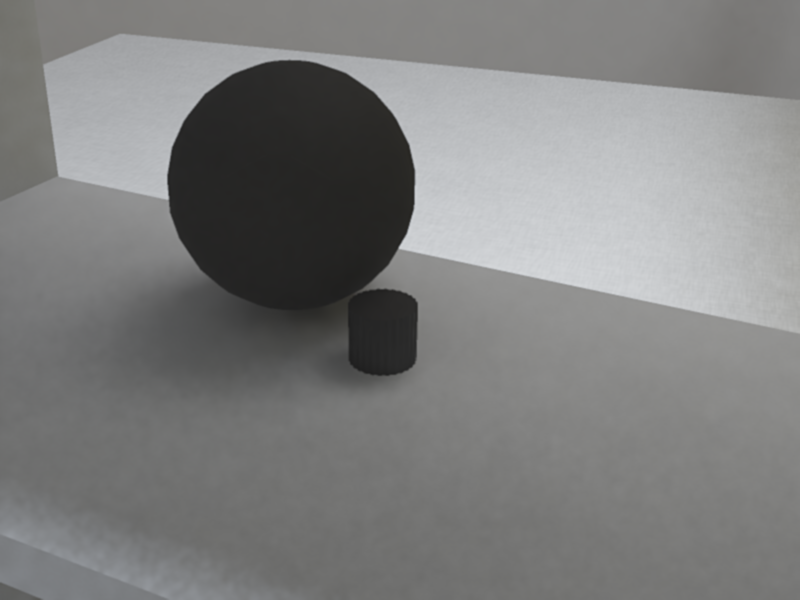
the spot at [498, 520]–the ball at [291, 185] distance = 94 mm
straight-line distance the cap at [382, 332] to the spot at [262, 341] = 38 mm
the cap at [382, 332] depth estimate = 257 mm
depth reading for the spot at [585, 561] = 203 mm
